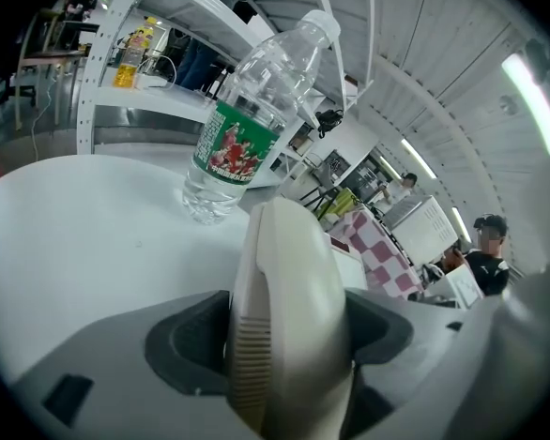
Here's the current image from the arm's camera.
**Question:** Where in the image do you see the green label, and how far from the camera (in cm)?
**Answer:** [241, 143], 9.9 cm

